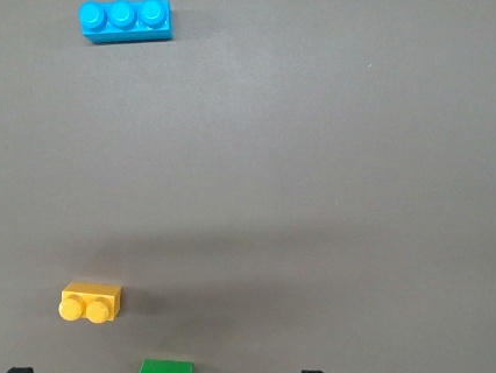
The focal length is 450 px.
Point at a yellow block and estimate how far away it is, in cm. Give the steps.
Pixel: (92, 301)
Endpoints: (61, 300), (119, 306)
Apparent size = sqrt((119 - 61)**2 + (306 - 300)**2) = 58 px
Actual size ~ 6.5 cm
Depth = focal length * actual size / apparent size = 450 * 6.5 / 58 = 50.4 cm
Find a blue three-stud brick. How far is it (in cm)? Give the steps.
Pixel: (120, 21)
Endpoints: (81, 23), (170, 18)
Apparent size = sqrt((170 - 81)**2 + (23 - 18)**2) = 89 px
Actual size ~ 9.2 cm
Depth = focal length * actual size / apparent size = 450 * 9.2 / 89 = 46.5 cm
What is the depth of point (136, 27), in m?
0.47
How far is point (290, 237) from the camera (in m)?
0.54
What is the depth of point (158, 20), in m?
0.46
